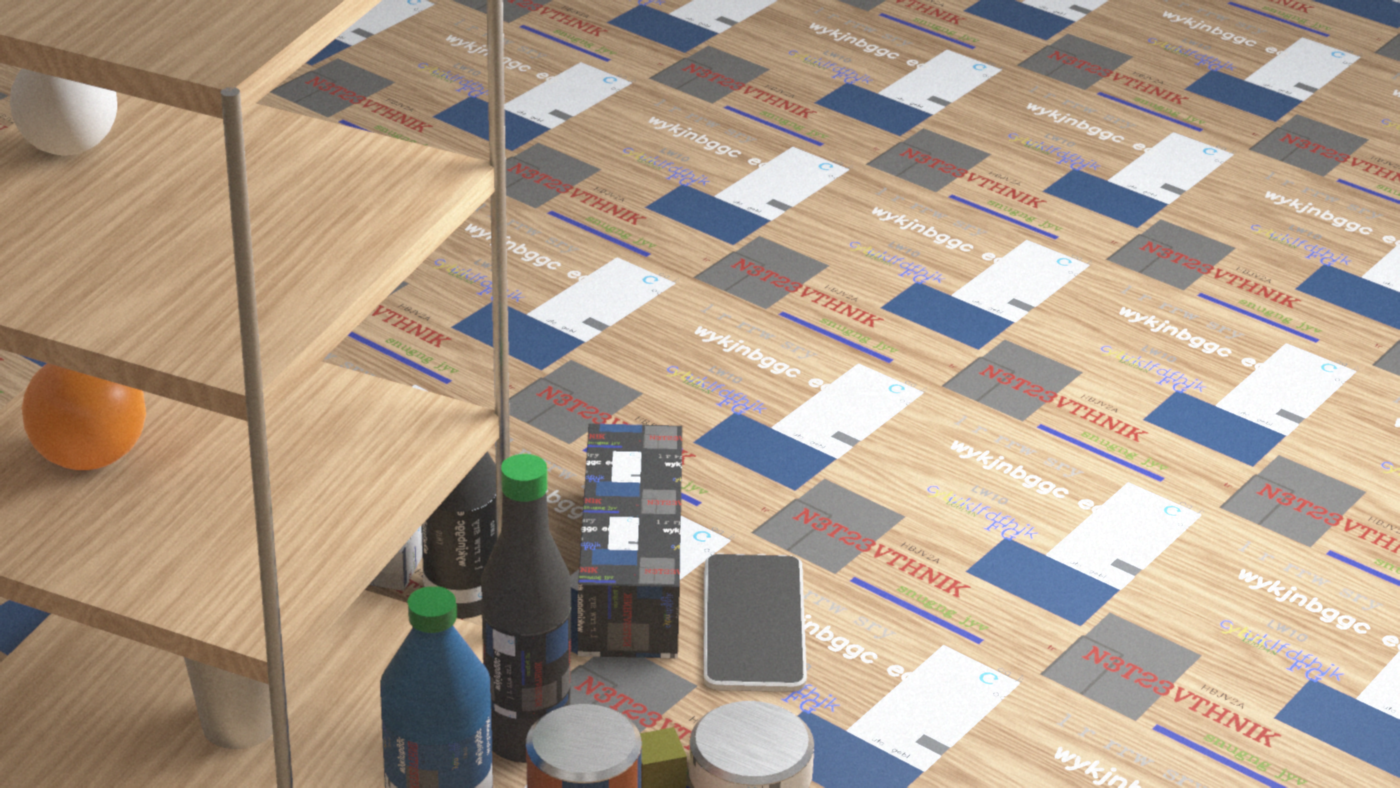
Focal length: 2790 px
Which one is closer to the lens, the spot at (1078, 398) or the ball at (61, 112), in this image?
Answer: ball at (61, 112)
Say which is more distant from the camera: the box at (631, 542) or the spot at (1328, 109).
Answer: spot at (1328, 109)
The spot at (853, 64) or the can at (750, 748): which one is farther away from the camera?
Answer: spot at (853, 64)
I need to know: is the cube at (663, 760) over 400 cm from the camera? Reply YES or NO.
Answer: NO
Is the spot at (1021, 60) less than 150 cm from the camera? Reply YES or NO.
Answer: NO
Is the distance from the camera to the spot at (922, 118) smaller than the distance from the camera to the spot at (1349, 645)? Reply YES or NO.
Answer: NO
